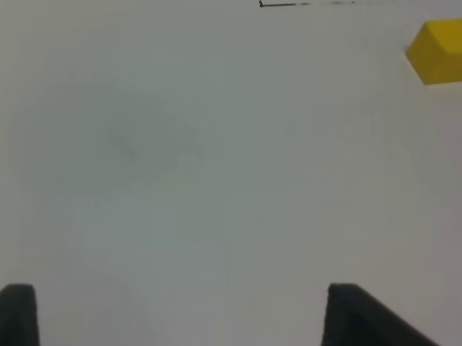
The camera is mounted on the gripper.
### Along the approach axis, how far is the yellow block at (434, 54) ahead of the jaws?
366 millimetres.

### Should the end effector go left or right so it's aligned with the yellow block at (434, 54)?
Right, as far as I can tell.

